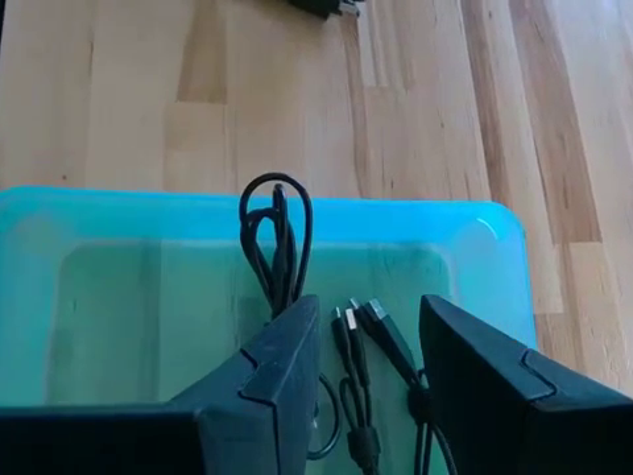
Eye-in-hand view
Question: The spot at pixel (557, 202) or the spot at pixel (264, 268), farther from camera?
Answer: The spot at pixel (557, 202) lies farther out.

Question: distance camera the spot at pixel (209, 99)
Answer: Roughly 27.7 centimetres.

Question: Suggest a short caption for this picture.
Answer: Gripper over a bin of black cables

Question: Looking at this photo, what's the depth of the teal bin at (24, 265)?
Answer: About 21.6 centimetres from the camera.

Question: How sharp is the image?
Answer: Somewhat soft, but clear enough to make things out

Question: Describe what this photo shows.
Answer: A translucent blue-green bin sits on a wooden surface, with several black cables inside it, some with metal connectors showing. The dark jaws of a gripper reach in from the bottom of the view. Part of another black object with a metal tip lies on the wood at the top edge.

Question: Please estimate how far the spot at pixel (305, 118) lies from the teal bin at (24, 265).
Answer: Estimated: 18.0 centimetres.

